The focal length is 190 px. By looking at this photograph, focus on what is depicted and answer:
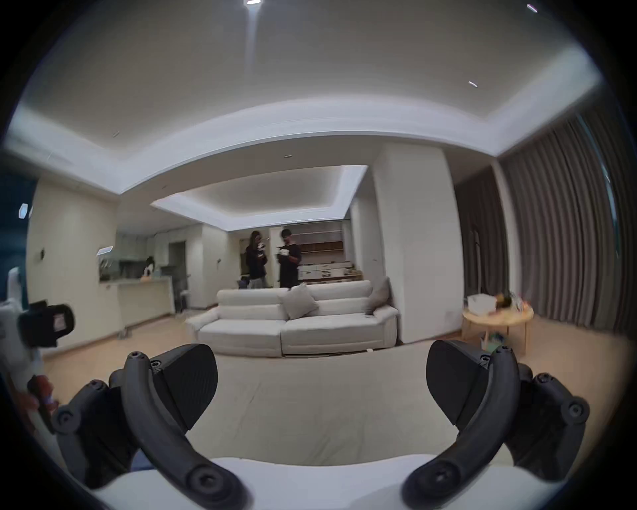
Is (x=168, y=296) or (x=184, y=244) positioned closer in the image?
(x=168, y=296)

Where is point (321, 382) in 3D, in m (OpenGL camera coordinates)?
(0.018, -0.620, -0.787)

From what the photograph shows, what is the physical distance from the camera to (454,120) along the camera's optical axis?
1.653 metres

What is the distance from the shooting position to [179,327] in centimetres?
324.7

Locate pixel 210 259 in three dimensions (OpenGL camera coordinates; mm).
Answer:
(-3102, -120, -4874)

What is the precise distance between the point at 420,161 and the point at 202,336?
3426 millimetres

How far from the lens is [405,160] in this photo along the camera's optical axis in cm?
177.3

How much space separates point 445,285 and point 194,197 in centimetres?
473.5

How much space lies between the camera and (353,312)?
2385 millimetres

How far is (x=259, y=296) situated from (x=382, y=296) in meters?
1.708

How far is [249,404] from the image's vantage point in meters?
0.632

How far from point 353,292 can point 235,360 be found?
1794 mm

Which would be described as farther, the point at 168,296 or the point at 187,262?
the point at 187,262

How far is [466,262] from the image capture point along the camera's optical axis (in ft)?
10.088

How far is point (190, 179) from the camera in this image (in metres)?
2.064

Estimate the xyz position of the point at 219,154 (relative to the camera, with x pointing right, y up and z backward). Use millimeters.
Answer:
(-1106, 1131, -1750)

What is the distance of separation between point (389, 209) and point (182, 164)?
99.68 inches

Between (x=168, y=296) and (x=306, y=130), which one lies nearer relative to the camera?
(x=306, y=130)

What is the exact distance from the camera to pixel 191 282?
4.625 metres

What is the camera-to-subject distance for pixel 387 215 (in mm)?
2135

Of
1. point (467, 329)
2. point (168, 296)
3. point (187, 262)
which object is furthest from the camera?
point (187, 262)

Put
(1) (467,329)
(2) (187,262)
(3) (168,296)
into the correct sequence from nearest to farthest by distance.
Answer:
(1) (467,329)
(3) (168,296)
(2) (187,262)

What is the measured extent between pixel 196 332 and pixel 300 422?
2.216 m
